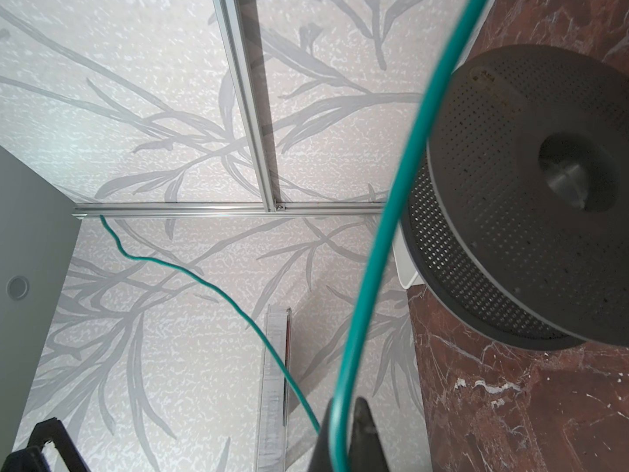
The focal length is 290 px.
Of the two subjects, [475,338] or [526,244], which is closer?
[526,244]

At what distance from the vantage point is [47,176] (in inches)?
32.27

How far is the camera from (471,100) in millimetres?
185

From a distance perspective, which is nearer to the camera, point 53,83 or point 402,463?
point 53,83

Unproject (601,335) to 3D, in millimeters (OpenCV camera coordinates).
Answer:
(145, 47, 134)

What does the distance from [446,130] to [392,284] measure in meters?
0.74

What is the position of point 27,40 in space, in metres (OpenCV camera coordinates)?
(-0.449, -0.291, 0.523)

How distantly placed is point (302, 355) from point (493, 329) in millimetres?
667

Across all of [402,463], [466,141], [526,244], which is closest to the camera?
[526,244]

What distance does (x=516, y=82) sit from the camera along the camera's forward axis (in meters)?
0.19

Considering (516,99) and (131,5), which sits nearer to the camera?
(516,99)

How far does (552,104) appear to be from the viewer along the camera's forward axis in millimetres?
187

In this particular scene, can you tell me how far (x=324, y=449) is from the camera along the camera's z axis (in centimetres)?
6.9

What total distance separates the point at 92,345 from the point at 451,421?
0.87m

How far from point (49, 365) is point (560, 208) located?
1.06 metres

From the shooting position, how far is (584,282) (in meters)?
0.14

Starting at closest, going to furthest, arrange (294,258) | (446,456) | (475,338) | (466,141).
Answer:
(466,141) < (475,338) < (446,456) < (294,258)

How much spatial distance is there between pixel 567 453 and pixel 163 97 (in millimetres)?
805

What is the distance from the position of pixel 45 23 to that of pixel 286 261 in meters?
0.64

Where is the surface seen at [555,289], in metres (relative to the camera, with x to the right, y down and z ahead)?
(0.127, 0.026, 0.142)

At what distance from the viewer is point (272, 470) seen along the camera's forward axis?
63.3 centimetres

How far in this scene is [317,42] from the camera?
0.51 m

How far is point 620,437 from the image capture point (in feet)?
0.76
